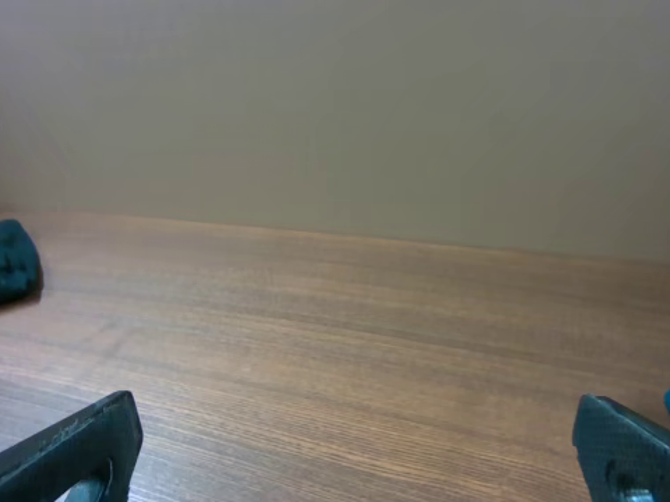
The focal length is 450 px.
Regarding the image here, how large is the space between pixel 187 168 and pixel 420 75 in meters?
0.386

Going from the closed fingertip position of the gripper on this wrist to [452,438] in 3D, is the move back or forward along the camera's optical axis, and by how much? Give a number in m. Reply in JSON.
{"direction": "forward", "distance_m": 0.227}

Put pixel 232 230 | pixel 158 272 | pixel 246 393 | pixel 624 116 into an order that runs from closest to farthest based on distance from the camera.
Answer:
1. pixel 246 393
2. pixel 624 116
3. pixel 158 272
4. pixel 232 230

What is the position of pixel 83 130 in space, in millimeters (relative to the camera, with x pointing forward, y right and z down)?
(758, -406, -196)

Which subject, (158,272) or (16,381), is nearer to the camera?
(16,381)

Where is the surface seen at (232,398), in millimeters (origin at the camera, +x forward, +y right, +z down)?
(376, -83, 120)

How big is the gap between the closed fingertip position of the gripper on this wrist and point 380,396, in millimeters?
285

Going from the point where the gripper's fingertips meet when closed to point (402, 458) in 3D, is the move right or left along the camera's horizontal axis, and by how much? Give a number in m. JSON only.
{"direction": "right", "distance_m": 0.041}

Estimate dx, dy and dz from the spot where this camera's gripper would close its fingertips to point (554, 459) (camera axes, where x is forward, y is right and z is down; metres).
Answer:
(0.204, 0.144, 0.109)

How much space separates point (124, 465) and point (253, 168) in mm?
608

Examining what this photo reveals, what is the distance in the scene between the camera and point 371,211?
2.080ft

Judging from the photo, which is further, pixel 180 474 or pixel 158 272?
pixel 158 272

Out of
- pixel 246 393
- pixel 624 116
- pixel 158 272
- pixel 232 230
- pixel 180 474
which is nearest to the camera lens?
pixel 180 474

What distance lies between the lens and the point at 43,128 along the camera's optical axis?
2.583ft

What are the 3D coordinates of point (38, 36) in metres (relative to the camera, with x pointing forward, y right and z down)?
(0.710, -0.446, -0.324)

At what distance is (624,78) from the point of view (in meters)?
0.457

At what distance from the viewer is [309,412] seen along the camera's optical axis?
357 mm

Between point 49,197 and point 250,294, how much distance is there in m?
0.554

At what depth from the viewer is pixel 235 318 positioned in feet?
1.598

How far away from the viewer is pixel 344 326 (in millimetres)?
460

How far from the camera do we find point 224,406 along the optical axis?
0.369 metres

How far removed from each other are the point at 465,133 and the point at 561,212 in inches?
6.10

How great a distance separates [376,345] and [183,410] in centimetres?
17.4

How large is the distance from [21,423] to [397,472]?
0.293 metres

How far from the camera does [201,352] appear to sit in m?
0.437

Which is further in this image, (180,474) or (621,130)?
(621,130)

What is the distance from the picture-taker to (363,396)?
14.45 inches
